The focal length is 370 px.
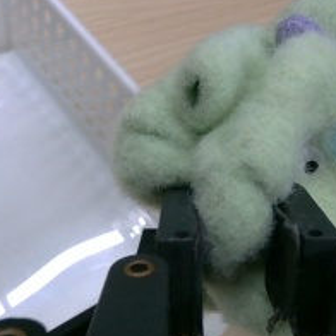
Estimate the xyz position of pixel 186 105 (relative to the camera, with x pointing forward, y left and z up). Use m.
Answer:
(0.091, -0.005, 0.015)

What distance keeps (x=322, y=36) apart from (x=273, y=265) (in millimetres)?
59

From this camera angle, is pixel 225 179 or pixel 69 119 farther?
pixel 69 119

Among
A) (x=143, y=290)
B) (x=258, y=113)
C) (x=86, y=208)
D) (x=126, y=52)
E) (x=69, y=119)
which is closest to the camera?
(x=143, y=290)

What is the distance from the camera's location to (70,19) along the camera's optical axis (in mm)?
246

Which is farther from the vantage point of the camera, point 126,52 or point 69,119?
point 126,52

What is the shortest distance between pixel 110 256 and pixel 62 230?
0.118 feet

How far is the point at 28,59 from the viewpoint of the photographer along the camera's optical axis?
31.4 cm

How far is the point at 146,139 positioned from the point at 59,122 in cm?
22.5

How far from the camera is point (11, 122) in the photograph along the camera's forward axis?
0.287m

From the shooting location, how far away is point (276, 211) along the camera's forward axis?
3.28 inches

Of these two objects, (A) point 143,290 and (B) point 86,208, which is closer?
(A) point 143,290

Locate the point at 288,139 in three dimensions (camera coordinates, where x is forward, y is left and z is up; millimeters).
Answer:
(82, -27, 6)

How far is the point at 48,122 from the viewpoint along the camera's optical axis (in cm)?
29.6

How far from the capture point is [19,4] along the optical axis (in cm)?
28.4

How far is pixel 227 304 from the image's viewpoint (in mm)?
89

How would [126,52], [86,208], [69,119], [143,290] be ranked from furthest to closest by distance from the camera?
[126,52]
[69,119]
[86,208]
[143,290]

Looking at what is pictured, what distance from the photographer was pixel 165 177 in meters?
0.090

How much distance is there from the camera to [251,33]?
3.77 inches

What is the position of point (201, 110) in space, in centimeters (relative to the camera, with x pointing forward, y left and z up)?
(8.9, -0.8, 1.4)

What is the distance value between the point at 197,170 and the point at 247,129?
0.049ft

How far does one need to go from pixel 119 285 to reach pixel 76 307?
178mm

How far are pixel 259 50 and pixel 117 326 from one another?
72mm
